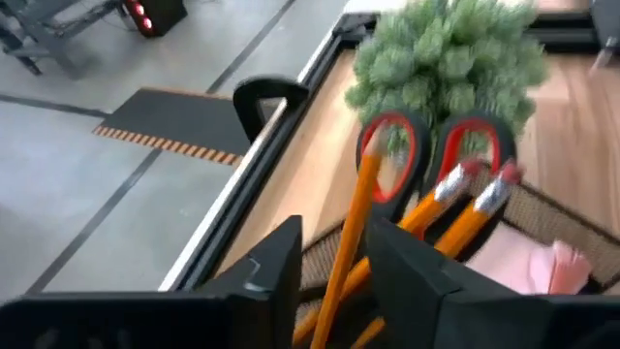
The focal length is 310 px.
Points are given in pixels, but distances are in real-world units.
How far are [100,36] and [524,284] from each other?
158.44 inches

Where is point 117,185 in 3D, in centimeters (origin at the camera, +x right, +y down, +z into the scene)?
(-105.4, 4.6, 169.0)

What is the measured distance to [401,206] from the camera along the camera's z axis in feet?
0.475

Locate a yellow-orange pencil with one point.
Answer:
[351, 231]

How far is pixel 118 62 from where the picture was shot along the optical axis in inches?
105.48

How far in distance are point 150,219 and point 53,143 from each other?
1.201 metres

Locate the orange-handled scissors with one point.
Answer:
(432, 154)

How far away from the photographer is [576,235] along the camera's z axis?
199mm

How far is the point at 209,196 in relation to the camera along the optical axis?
150.0cm

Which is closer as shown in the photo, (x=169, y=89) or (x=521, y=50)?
(x=521, y=50)

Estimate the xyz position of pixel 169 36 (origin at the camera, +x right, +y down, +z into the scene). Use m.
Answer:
(-1.295, -1.275, 2.823)

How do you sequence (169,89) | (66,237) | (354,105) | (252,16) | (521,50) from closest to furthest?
(521,50)
(354,105)
(66,237)
(169,89)
(252,16)

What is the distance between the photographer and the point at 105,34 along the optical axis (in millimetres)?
3163

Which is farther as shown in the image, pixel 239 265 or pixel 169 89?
pixel 169 89

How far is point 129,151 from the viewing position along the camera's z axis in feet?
6.101

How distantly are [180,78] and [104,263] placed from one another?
4.736ft

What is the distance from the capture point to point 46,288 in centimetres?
136.5

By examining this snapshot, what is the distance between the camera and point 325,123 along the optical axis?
36.9 centimetres

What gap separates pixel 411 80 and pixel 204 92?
6.930 ft
